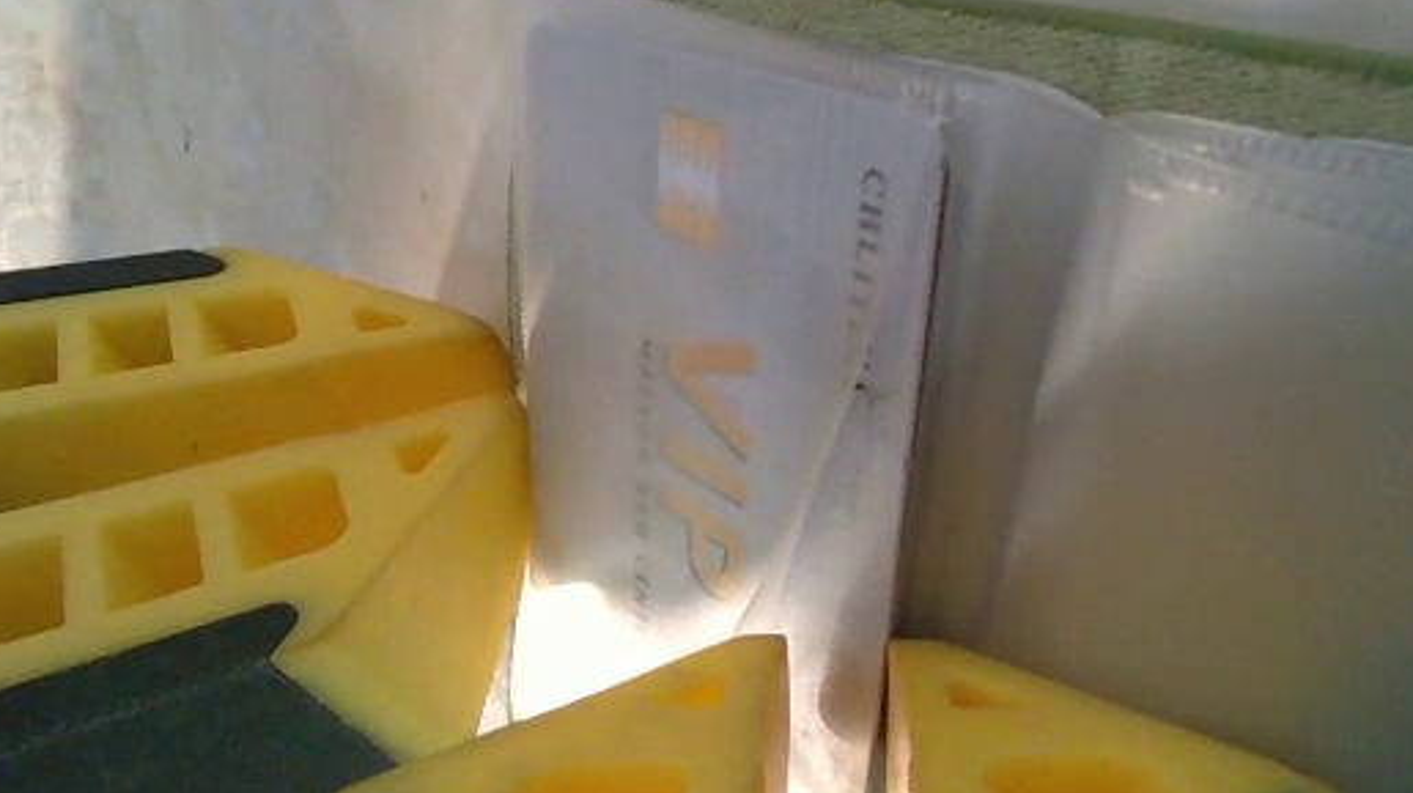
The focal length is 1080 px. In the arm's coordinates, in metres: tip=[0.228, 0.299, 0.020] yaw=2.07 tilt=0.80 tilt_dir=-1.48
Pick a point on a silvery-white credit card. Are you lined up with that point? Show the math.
Silvery-white credit card: pixel (728, 209)
Where the gripper would land if lowered straight down: (851, 686)
Gap right in the picture ≈ -0.014 m
Gap up in the picture ≈ 0.041 m
Picture right, in the arm's axes = (cos(yaw), sin(yaw)) = (cos(2.07), sin(2.07)) = (-0.479, 0.878)
Picture up, in the arm's axes = (-sin(yaw), cos(yaw)) = (-0.878, -0.479)
Move = gap right × picture right + gap up × picture up = -0.014 × (-0.479, 0.878) + 0.041 × (-0.878, -0.479) = (-0.029, -0.032) m
New position = tip + move = (0.228, 0.299) + (-0.029, -0.032) = (0.199, 0.267) m
Length of the move = √((-0.029)² + (-0.032)²) = 0.043 m
Lined up (within 0.02 m)? 0.043 ≥ 0.02, so no
